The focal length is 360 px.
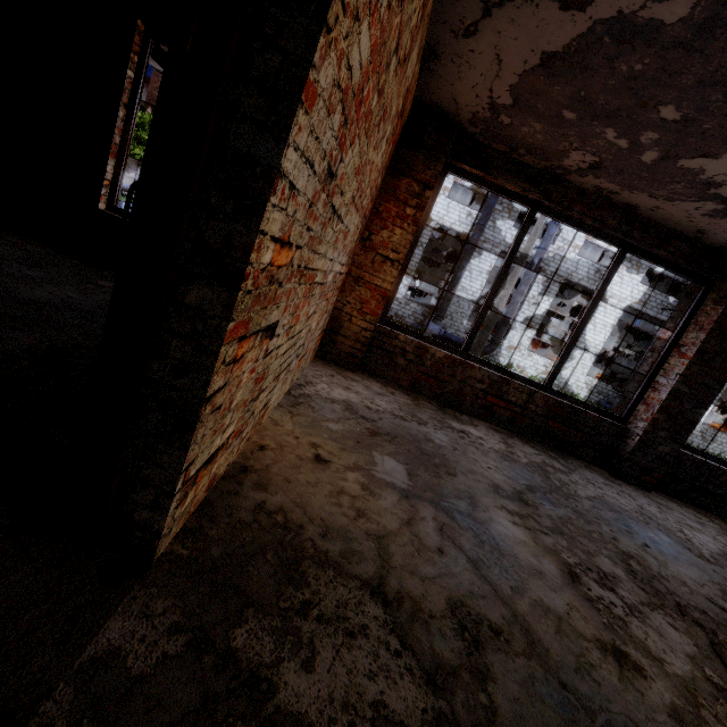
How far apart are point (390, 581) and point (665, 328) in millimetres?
5708

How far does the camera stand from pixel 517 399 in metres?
5.10

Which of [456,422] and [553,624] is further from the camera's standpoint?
[456,422]

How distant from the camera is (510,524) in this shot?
273 centimetres

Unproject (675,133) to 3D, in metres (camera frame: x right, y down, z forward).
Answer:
(2.48, -1.83, 2.89)

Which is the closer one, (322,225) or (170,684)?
(170,684)

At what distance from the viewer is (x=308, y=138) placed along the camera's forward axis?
1.17m

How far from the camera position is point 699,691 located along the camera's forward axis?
1.88 meters

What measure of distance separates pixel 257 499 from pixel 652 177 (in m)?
4.62

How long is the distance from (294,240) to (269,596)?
1.44m

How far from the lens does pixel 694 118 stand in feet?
8.74

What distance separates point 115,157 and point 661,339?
7.84m

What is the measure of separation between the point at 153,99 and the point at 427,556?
10701cm

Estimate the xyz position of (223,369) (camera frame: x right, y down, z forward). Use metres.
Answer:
(-0.49, 0.02, 1.27)

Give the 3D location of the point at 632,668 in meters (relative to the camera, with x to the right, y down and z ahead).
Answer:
(1.36, 1.54, 1.84)

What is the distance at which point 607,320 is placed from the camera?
23.8 meters

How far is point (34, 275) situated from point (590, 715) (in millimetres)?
5254

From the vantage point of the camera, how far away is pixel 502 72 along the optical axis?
9.93 feet

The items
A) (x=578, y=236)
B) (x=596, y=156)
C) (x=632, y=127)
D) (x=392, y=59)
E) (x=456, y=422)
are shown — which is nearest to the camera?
(x=392, y=59)

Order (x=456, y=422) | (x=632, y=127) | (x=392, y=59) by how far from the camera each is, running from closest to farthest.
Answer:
(x=392, y=59) → (x=632, y=127) → (x=456, y=422)

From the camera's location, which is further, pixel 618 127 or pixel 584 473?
pixel 584 473

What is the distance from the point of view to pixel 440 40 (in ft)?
9.72

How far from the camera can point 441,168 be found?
4273mm
